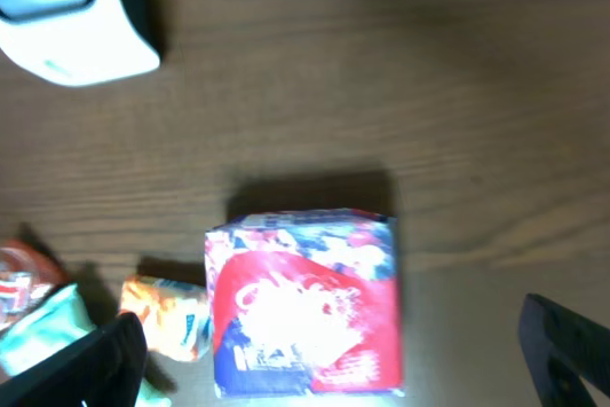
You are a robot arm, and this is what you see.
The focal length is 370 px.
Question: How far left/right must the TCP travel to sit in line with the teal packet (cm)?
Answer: left: 20.0

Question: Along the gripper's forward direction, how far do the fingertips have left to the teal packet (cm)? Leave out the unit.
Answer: 14.1

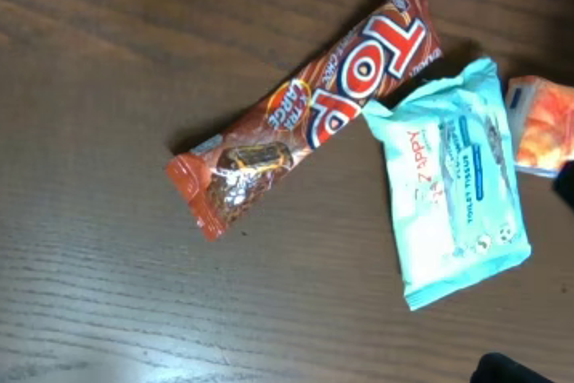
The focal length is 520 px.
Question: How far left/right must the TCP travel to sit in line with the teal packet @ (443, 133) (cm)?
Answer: right: 12.2

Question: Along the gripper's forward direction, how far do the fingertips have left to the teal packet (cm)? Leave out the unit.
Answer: 19.6

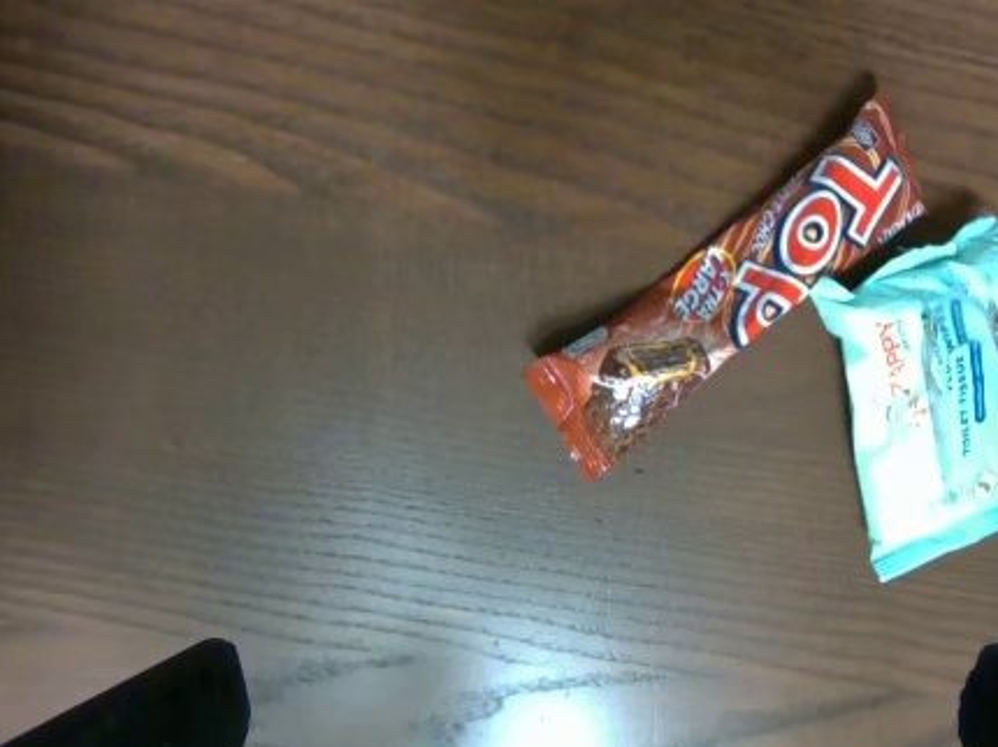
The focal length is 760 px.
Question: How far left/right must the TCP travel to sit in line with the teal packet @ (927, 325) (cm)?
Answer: right: 12.1

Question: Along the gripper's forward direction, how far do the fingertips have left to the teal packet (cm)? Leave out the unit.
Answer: 19.5

